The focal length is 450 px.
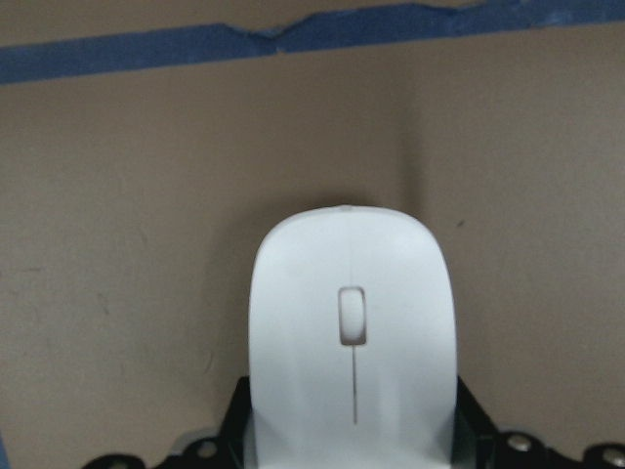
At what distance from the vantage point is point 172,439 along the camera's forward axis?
0.536ft

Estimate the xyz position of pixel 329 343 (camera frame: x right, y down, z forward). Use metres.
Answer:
(0.004, 0.031, 0.129)

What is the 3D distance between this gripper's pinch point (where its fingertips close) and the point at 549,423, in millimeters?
74

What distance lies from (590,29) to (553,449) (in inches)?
4.57

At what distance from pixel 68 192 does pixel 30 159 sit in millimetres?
15

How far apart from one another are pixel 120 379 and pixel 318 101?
0.378 feet

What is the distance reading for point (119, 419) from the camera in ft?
0.529

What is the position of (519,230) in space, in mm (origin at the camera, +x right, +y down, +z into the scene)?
(66, -1, 146)

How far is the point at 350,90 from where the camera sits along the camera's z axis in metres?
0.135

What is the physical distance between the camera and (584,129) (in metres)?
0.138

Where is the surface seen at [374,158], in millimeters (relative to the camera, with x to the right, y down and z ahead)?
(18, -23, 140)

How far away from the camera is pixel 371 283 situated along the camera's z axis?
0.419ft

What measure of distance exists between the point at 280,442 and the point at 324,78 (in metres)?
0.106

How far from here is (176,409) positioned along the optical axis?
0.527 ft

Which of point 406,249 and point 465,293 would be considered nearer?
point 406,249

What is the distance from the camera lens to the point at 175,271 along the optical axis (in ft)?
0.485

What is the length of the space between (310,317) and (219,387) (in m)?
0.054

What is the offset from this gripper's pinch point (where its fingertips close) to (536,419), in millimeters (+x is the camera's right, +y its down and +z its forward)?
(68, 9, 3)

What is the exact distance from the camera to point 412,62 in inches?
5.24

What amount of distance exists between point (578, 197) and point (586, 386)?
0.226 feet

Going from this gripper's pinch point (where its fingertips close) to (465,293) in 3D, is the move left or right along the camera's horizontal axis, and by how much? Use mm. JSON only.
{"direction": "right", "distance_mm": 38}

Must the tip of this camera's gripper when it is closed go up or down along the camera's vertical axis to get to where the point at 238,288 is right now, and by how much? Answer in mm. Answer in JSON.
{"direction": "up", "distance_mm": 40}

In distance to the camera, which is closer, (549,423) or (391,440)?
(391,440)

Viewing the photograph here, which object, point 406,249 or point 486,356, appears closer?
point 406,249

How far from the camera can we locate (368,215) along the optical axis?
0.130 metres
